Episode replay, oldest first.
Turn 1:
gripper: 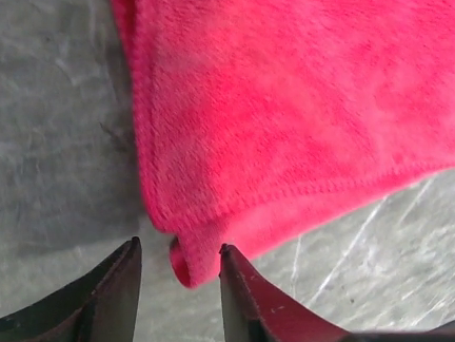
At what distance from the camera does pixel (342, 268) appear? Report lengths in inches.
9.9 inches or so.
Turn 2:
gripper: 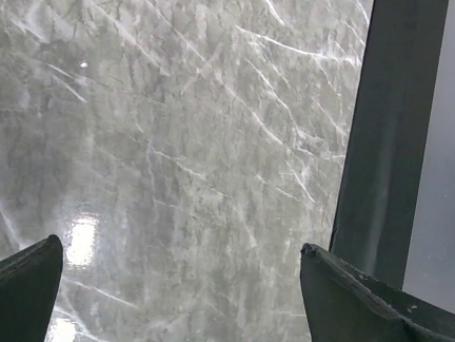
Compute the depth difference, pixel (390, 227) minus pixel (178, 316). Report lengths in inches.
About 5.5 inches further away.
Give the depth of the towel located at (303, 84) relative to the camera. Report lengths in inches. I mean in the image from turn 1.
Roughly 5.8 inches.
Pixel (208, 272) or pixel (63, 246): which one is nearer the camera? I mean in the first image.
The nearer one is pixel (63, 246).
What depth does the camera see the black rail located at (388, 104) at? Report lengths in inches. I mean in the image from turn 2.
The black rail located at (388, 104) sits about 17.0 inches away.
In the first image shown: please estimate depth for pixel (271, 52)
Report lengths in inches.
Pixel (271, 52) sits about 5.3 inches away.
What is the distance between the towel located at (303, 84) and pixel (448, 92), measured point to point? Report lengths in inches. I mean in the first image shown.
It's about 2.8 inches.
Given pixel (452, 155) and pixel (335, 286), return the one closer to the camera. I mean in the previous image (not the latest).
Pixel (452, 155) is closer.
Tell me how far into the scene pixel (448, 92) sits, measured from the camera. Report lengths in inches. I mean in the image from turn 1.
That's 7.0 inches.
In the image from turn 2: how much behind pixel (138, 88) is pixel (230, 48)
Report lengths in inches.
Just about 1.7 inches.
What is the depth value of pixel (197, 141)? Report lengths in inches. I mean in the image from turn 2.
About 12.1 inches.
